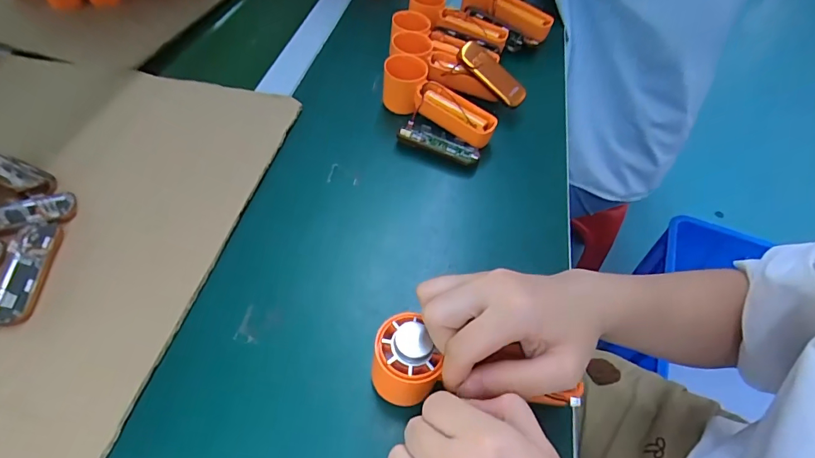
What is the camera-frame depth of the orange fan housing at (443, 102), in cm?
43.4
